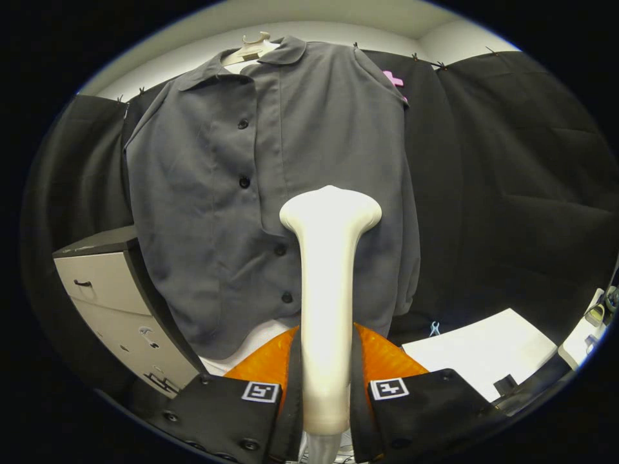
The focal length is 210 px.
What's the length of the vector from the grey button-up shirt near 268,193 to the white garment steamer near 327,283? Report lengths in cm. -> 17.0
Verify: the white garment steamer near 327,283 has smaller depth from the camera than pixel 434,292. Write 1 for yes and 0 for no. -> 1
Say the depth of the grey button-up shirt near 268,193. Report lengths in cm. -> 25.8
Is pixel 276,157 less than 40 cm from the camera? Write 1 for yes and 0 for no. -> 1
